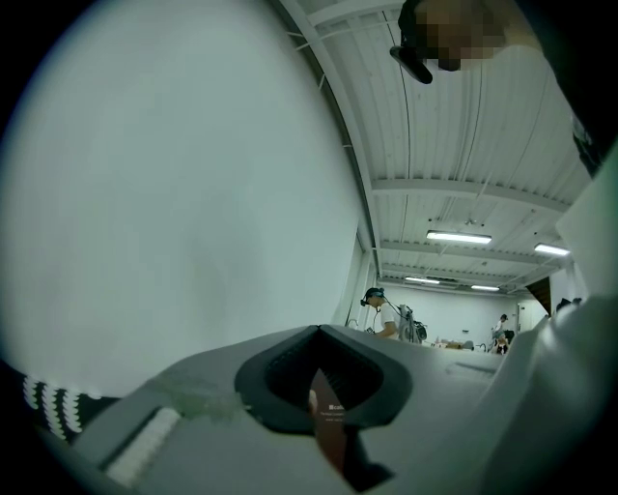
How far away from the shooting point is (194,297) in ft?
1.234

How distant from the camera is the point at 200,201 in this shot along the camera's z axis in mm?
375

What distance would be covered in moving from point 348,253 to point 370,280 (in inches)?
107.82

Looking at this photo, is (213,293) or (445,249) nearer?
(213,293)

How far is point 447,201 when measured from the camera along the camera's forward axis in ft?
5.554

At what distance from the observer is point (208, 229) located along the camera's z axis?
40.9 centimetres

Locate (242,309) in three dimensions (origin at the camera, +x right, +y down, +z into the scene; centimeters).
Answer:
(-30.7, 23.4, 54.3)

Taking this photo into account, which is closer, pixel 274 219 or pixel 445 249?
pixel 274 219

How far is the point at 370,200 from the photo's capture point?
2006 mm

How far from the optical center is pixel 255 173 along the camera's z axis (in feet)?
1.779

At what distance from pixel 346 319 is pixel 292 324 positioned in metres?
2.290

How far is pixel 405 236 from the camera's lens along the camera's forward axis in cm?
289.5

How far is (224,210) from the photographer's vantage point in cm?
45.2

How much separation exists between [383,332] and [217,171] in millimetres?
1694

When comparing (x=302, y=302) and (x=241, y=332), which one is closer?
(x=241, y=332)

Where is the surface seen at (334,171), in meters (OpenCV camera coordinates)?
(0.156, -0.744, 1.230)

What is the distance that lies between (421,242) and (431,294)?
2763 millimetres
